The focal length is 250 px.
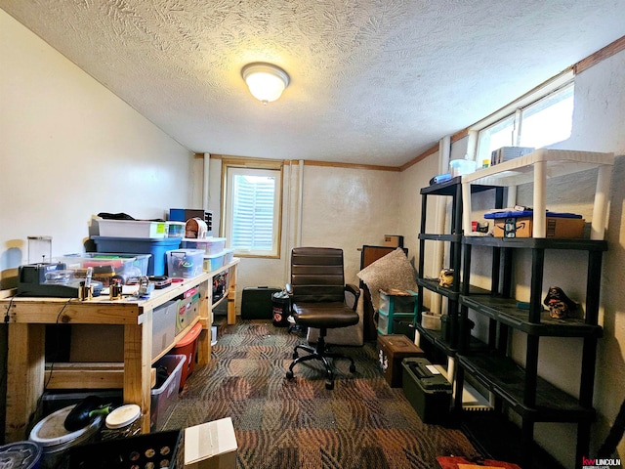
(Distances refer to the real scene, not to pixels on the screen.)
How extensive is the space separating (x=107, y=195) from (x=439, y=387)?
277 cm

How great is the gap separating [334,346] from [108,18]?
3.01 m

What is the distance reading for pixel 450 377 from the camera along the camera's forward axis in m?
1.76

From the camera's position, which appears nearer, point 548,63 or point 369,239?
point 548,63

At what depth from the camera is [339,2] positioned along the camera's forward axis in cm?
106

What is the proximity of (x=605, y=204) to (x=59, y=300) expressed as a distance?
2.67 meters

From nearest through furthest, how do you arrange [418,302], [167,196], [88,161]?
[88,161]
[418,302]
[167,196]

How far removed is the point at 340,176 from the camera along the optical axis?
3.66 m

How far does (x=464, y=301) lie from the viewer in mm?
1624

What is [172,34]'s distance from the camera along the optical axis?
4.19 feet

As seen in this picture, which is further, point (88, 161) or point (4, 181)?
point (88, 161)

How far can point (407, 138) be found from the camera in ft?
8.42

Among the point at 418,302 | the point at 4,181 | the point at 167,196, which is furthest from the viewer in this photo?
the point at 167,196

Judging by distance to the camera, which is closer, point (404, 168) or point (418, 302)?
point (418, 302)

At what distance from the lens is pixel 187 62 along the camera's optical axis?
1.49m

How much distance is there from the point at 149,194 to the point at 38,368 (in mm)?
1601

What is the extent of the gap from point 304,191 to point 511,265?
8.42 ft

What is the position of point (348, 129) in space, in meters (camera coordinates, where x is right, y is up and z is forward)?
(0.35, 1.02, 2.42)

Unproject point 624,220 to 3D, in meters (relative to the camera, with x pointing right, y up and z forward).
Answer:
(1.44, 0.07, 1.15)

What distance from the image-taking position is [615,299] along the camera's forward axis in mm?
1164

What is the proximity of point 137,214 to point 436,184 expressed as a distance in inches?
103

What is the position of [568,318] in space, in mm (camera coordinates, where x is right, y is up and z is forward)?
(1305, -425, 1263)

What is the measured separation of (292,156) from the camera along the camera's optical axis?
3418 millimetres
